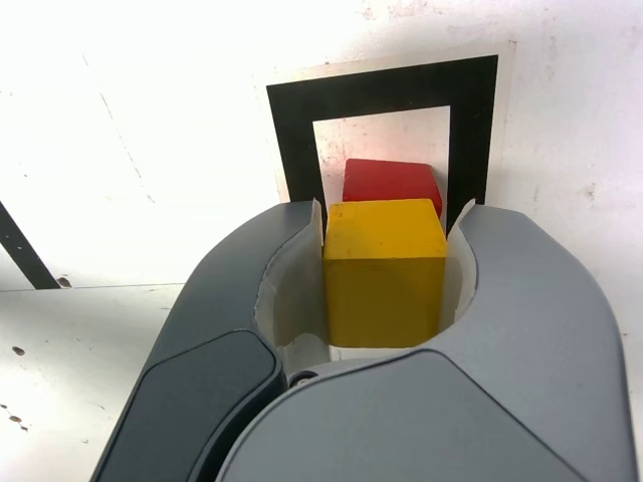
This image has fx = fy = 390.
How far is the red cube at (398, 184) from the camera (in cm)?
16.8
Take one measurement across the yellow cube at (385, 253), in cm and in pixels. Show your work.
Real size ≈ 5.0 cm
Edges: (385, 201), (385, 346)
Apparent size = 346 − 201 = 145 px
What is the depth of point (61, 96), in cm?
18.5
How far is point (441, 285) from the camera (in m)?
0.115
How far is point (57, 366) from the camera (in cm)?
31.5
